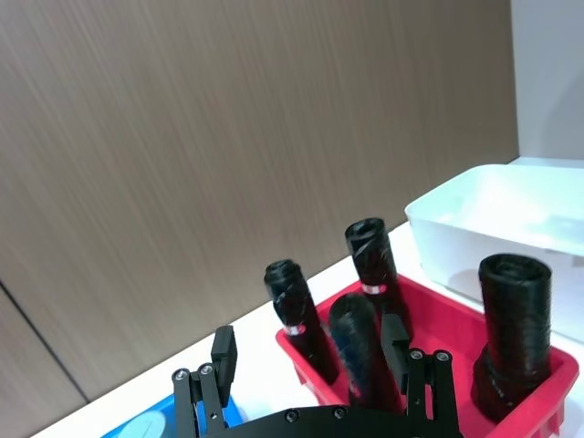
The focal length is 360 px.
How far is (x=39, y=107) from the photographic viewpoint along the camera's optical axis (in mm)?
423

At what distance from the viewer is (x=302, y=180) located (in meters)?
0.605

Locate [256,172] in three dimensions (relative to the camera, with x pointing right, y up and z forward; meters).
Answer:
(-0.058, 0.066, 0.564)

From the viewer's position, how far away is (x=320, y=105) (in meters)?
0.592

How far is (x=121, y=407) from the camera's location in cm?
48.7

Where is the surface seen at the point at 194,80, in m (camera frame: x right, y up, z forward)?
(-0.137, 0.185, 0.496)

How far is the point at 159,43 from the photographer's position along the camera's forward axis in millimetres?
467

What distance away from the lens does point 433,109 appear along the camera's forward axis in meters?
0.706

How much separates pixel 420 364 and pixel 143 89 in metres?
0.465

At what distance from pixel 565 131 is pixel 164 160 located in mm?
789

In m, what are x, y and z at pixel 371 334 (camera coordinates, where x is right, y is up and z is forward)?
(0.059, -0.091, 0.272)

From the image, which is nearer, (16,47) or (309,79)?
(16,47)

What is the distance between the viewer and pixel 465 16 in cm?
69.5

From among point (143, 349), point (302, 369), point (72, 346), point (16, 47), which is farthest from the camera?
point (143, 349)

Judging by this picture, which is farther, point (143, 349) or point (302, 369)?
point (143, 349)

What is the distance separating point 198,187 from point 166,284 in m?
0.151

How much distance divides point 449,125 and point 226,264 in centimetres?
52.5

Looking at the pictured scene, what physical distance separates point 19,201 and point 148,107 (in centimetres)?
19.3

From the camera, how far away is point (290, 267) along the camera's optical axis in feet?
1.226

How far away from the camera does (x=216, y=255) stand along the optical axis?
1.838ft

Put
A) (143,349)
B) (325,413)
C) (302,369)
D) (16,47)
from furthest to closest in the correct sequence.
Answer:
(143,349) → (16,47) → (302,369) → (325,413)

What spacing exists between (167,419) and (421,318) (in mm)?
304
